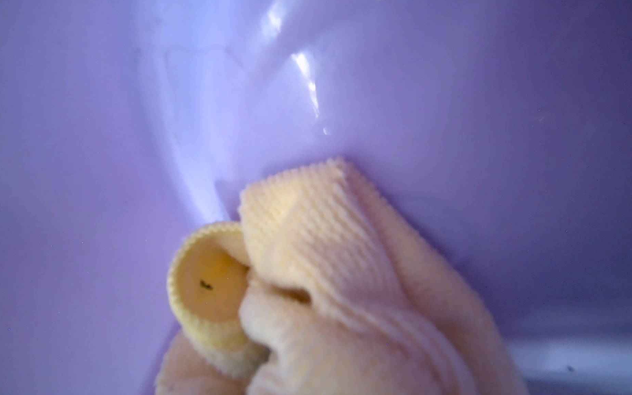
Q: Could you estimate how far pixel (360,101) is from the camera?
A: From the viewpoint of this photo, pixel (360,101) is 6 centimeters away.
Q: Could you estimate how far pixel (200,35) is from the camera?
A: From the viewpoint of this photo, pixel (200,35) is 7 centimeters away.
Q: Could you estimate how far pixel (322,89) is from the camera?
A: From the viewpoint of this photo, pixel (322,89) is 6 centimeters away.
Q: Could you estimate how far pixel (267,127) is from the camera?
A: From the viewpoint of this photo, pixel (267,127) is 7 centimeters away.
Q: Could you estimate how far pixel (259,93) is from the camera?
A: From the viewpoint of this photo, pixel (259,93) is 7 centimeters away.
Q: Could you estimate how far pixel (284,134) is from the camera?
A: From the viewpoint of this photo, pixel (284,134) is 7 centimeters away.
